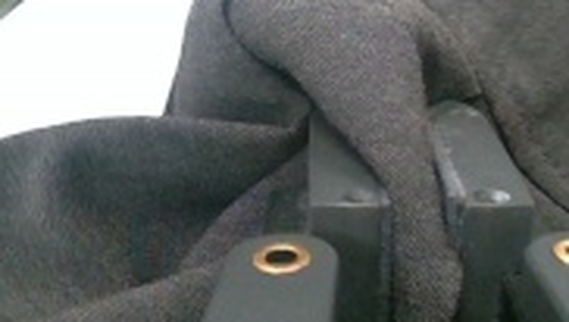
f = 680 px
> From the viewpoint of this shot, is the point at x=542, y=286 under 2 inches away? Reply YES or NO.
NO
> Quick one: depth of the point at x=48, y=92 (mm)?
333 millimeters
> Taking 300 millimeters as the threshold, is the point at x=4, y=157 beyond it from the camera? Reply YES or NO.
NO
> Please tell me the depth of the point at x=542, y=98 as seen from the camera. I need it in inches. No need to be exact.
6 inches
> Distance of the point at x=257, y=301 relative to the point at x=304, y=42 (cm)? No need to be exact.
6 centimeters
